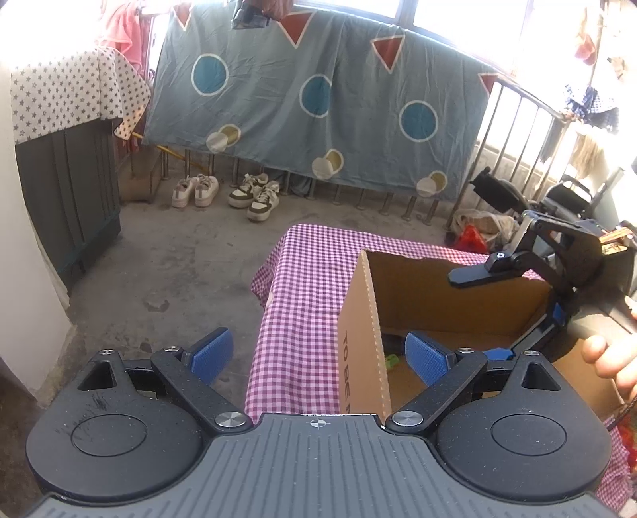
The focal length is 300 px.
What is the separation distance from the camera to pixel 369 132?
1.34m

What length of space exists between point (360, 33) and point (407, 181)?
2.600 feet

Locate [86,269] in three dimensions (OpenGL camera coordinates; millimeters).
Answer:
(-843, -24, -846)

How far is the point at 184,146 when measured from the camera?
1.36 meters

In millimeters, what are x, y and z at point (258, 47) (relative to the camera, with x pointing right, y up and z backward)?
(-277, 978, -1087)

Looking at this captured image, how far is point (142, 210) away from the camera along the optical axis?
1227mm

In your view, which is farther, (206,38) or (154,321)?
(206,38)

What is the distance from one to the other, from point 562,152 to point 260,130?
1.79 m

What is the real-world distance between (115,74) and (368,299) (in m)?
1.00

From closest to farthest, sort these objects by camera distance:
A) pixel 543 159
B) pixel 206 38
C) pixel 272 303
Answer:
pixel 272 303 < pixel 206 38 < pixel 543 159

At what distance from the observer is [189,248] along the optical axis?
1098 mm

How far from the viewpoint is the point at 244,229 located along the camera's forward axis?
1.27 metres

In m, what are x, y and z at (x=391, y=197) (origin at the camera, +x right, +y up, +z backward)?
(0.398, 0.356, -1.591)

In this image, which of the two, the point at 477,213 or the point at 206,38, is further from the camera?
the point at 477,213

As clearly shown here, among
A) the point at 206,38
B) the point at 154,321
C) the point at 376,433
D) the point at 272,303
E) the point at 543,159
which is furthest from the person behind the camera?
the point at 543,159

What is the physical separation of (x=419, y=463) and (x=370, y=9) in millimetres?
1677

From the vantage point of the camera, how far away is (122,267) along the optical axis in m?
0.93

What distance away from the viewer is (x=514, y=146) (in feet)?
4.43

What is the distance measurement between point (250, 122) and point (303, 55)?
41.2 centimetres

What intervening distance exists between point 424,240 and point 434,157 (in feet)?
1.45

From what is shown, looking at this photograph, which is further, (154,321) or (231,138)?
(231,138)

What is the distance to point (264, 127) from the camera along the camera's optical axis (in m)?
1.32

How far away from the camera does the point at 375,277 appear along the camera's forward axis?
318 mm
